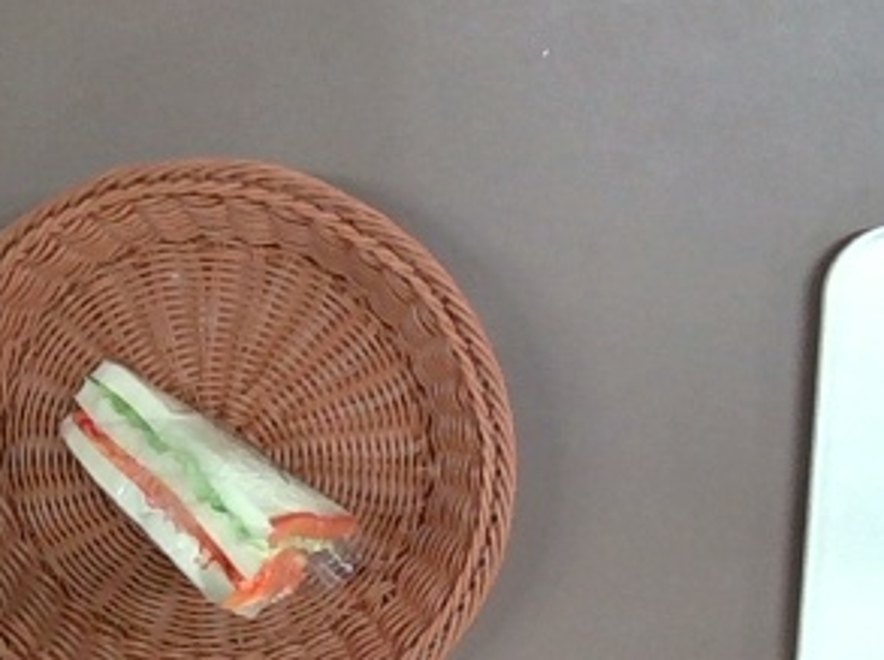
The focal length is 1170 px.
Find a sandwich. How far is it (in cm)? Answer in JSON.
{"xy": [206, 489], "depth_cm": 51.3}
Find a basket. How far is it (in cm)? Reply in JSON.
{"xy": [7, 571], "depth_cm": 59.6}
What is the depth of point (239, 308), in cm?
57.9
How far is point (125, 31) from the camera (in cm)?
56.7
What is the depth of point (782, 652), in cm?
62.6
